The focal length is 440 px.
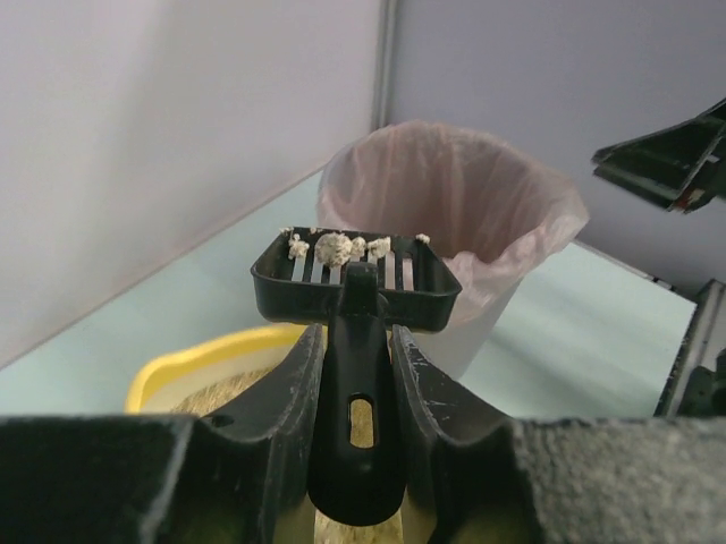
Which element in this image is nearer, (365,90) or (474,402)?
(474,402)

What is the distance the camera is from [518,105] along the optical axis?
799 mm

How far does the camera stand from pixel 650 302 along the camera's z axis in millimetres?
724

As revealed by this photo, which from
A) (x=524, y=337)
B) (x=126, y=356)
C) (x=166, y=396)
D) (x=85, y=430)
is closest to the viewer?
(x=85, y=430)

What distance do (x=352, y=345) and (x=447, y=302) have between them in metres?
0.085

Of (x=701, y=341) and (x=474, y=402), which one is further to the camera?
(x=701, y=341)

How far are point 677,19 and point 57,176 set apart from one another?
2.720 feet

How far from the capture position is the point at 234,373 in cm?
54.5

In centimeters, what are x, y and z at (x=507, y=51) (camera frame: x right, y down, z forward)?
(24.2, -38.6, 75.5)

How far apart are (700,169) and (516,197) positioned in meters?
0.165

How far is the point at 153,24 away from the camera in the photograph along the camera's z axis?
528mm

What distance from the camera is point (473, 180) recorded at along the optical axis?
0.537 meters

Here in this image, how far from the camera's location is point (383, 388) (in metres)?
0.113

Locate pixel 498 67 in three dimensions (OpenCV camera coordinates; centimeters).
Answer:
(23.4, -37.0, 78.2)

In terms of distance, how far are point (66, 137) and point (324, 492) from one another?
586 mm

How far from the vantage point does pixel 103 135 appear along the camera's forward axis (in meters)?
0.549

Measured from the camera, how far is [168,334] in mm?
638

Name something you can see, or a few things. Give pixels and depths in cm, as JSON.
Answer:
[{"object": "scoop", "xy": [355, 278], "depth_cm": 15.3}, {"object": "pinkish liner", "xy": [454, 204], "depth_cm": 56.1}]
